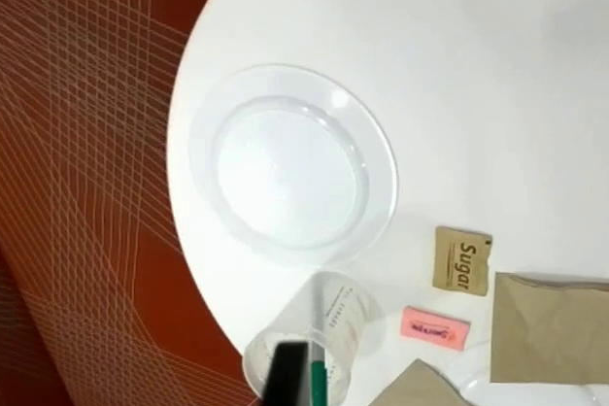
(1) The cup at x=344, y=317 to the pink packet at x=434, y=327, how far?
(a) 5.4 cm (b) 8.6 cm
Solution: b
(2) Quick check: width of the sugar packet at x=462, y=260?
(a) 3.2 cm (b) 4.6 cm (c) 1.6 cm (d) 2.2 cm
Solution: b
